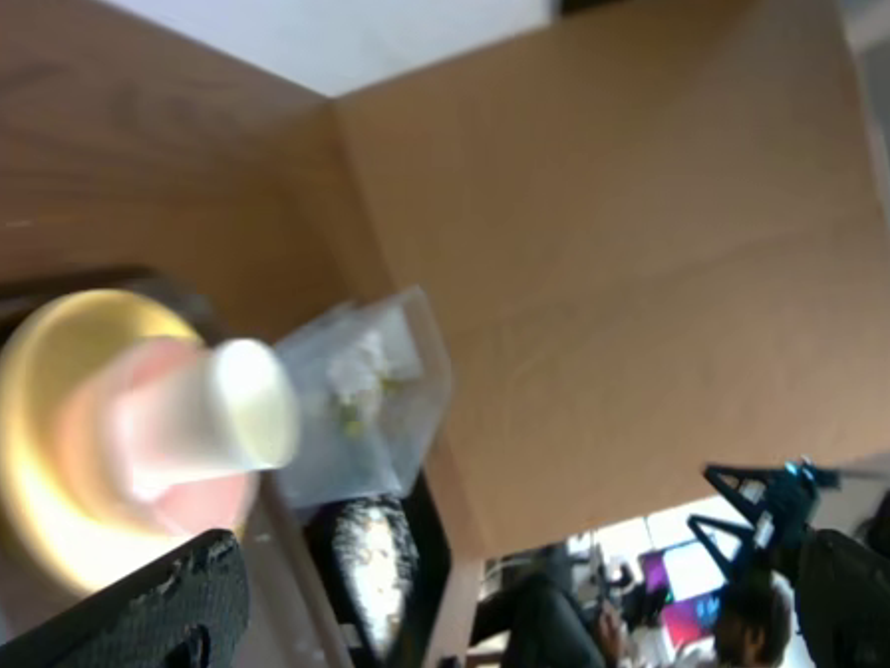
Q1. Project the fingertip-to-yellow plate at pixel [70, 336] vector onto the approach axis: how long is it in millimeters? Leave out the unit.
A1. 246

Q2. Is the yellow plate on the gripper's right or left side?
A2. left

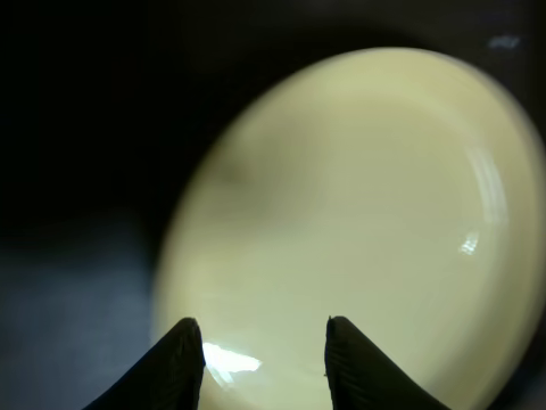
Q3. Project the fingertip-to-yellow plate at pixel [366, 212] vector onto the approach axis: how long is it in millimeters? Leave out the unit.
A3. 71

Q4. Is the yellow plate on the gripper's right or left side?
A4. right

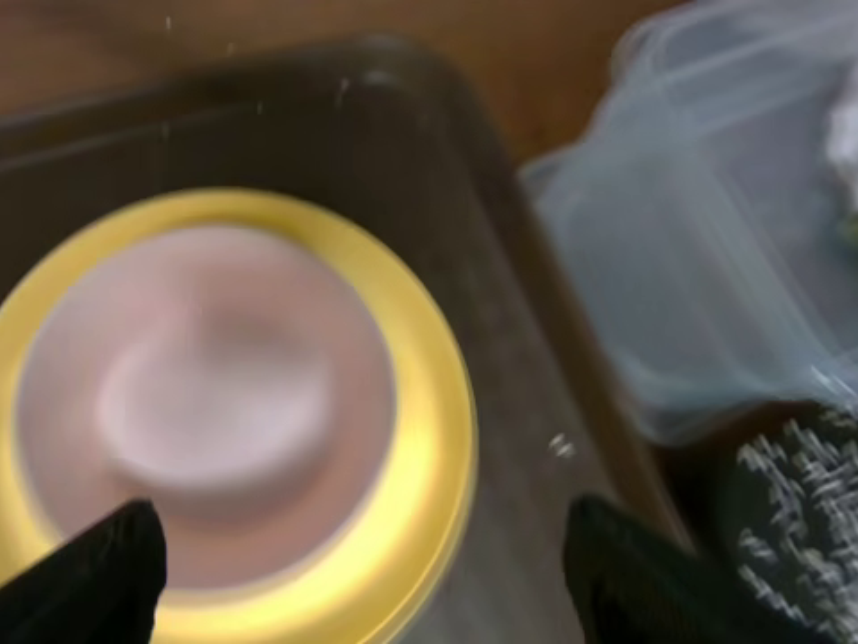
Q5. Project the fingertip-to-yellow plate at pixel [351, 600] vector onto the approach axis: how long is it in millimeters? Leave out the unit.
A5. 78

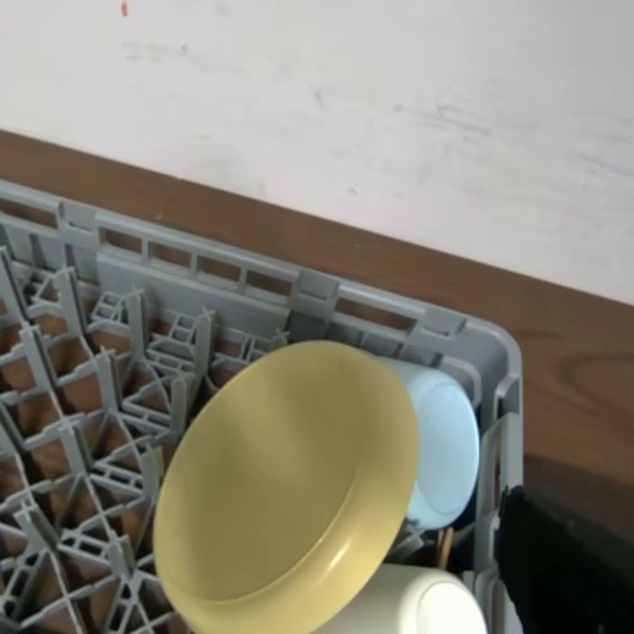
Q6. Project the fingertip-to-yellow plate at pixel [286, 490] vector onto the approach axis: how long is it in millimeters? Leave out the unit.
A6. 155

